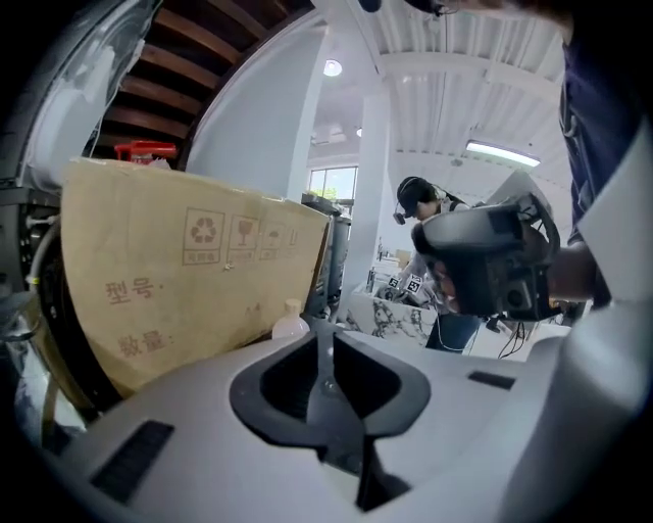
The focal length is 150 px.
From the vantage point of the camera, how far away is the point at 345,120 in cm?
235.5

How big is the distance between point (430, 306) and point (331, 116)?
11.201 feet

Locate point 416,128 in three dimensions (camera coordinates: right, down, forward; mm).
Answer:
(1402, -2020, 1741)

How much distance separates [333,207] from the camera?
1.06 meters

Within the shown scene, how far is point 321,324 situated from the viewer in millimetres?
420

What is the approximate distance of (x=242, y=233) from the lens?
0.21 metres

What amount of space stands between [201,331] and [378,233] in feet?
4.39

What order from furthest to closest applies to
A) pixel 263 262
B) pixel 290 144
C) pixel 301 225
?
pixel 290 144, pixel 301 225, pixel 263 262

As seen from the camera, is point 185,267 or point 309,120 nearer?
point 185,267

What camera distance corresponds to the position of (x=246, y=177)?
69.7 centimetres

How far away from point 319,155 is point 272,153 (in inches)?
154.08

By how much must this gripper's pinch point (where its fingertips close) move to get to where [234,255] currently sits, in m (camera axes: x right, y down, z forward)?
(-0.146, -0.057, 0.100)

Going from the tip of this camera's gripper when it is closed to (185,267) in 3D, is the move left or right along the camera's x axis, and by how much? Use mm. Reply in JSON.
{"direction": "left", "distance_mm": 183}

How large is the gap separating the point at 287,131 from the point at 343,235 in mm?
1078

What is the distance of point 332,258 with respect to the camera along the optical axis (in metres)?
1.42

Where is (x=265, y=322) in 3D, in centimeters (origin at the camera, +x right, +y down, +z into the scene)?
(-13.7, 14.5, 32.2)

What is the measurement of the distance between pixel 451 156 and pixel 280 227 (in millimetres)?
3547

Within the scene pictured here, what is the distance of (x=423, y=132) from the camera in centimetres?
177.1

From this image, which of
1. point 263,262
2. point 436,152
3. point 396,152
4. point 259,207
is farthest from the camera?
point 396,152

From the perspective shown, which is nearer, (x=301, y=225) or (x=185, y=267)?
(x=185, y=267)

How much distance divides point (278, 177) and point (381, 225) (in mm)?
1017

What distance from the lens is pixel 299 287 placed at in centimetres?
42.6

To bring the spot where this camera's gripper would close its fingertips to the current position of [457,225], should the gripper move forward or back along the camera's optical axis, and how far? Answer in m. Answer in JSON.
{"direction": "back", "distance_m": 0.019}

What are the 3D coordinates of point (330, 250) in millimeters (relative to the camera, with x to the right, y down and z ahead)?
(34, -68, 1320)

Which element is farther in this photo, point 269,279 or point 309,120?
point 309,120

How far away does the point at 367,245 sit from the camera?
1.33 meters

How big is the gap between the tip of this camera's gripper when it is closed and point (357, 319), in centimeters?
80.6
